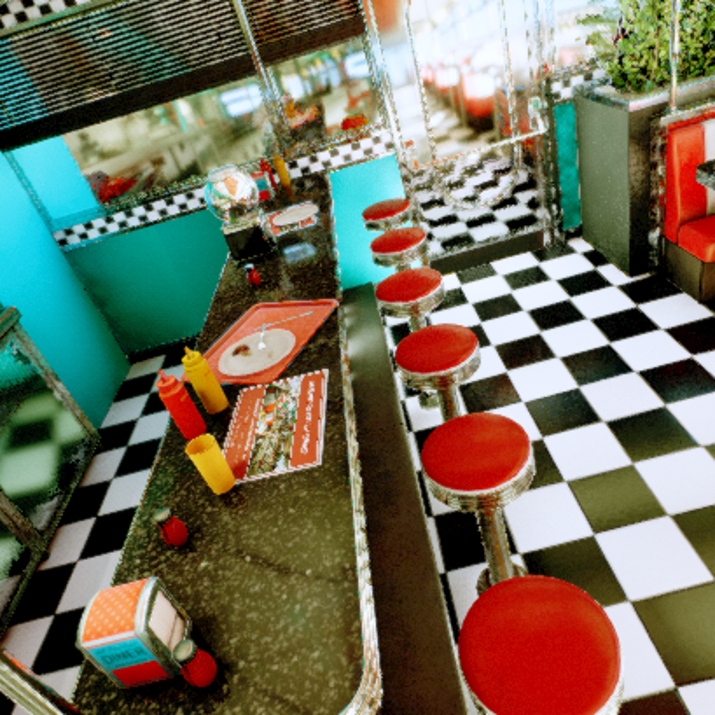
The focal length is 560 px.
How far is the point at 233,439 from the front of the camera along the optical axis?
171 cm

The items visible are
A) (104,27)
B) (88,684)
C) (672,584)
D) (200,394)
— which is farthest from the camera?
(104,27)

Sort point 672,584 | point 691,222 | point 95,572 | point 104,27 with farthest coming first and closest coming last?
1. point 104,27
2. point 691,222
3. point 95,572
4. point 672,584

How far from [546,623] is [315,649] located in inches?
22.7

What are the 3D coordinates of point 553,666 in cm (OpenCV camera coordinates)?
(44, 69, 120)

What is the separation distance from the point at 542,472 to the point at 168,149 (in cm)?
352

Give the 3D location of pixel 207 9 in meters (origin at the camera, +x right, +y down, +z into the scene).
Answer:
(-0.99, -2.31, 3.88)

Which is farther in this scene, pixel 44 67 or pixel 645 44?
pixel 44 67

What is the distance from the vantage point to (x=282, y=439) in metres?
1.64

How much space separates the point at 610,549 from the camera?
7.51 ft

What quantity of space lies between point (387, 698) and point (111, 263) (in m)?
4.00

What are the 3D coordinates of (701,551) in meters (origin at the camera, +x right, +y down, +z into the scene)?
(1.39, 0.79, 2.17)

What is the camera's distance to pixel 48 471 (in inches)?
136

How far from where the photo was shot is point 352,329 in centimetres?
423

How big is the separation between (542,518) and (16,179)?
431 cm

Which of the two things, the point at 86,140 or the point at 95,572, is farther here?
the point at 86,140

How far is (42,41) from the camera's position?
12.6 feet

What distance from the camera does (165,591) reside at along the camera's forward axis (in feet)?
3.65

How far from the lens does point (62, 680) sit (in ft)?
8.36

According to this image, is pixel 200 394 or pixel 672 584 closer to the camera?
pixel 200 394

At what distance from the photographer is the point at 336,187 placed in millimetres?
4485

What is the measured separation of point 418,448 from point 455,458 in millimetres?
1345

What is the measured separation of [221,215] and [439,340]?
127 cm
